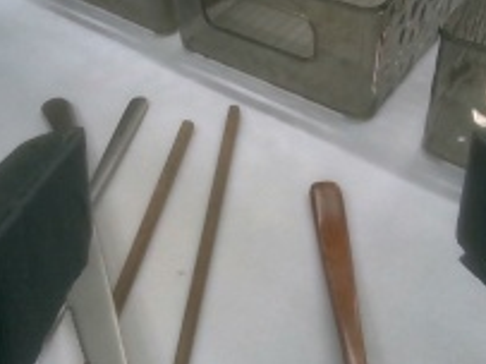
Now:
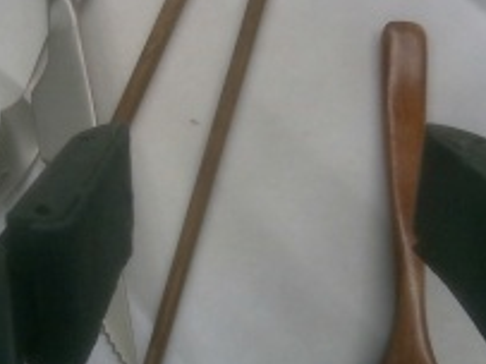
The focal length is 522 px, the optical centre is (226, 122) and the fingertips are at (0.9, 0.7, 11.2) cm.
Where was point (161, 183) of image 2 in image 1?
[159, 320]
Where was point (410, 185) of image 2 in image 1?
[345, 290]
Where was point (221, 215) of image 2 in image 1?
[206, 337]
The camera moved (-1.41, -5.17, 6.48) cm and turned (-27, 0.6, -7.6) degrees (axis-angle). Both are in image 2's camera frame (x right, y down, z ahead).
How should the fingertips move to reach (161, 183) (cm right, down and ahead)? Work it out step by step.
Same point in image 1: (159, 320)
Lens distortion: small
Without the rotation = (159, 320) rotated by (27, -0.6, 7.6) degrees = (149, 56)
Parallax in y = 56 - 183 = -127 px
Pixels from centre = 56 - 122 = -66 px
Depth = (focal length * move down - pixels from centre * move ahead) / parallax = (522 * (-5.17) - (-66) * 6.48) / (-127) = (-2698.74 - (-427.68)) / (-127) = -2271.06 / (-127) = 17.9 cm
Right of the camera = (x - centre x) * depth / focal length = (161 - 226) * 17.9 / 522 = -2.2 cm
Down from the camera = (y - centre y) * depth / focal length = (183 - 122) * 17.9 / 522 = 2.1 cm
Offset = (right, down, depth) - fingertips = (-2.2, 2.1, 17.9) - (0.9, 0.7, 11.2) = (-3.1, 1.4, 6.7) cm
Would the fingertips close on that exact spot? no
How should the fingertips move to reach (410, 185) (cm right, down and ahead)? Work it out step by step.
Same point in image 1: (345, 290)
Lens distortion: small
Without the rotation = (345, 290) rotated by (27, -0.6, 7.6) degrees = (328, 52)
Parallax in y = 52 - 185 = -133 px
Pixels from centre = 52 - 122 = -70 px
Depth = (focal length * move down - pixels from centre * move ahead) / parallax = (522 * (-5.17) - (-70) * 6.48) / (-133) = (-2698.74 - (-453.6)) / (-133) = -2245.14 / (-133) = 16.9 cm
Right of the camera = (x - centre x) * depth / focal length = (410 - 226) * 16.9 / 522 = 6.0 cm
Down from the camera = (y - centre y) * depth / focal length = (185 - 122) * 16.9 / 522 = 2.0 cm
Offset = (right, down, depth) - fingertips = (6.0, 2.0, 16.9) - (0.9, 0.7, 11.2) = (5.1, 1.3, 5.7) cm
Would the fingertips close on that exact spot? no
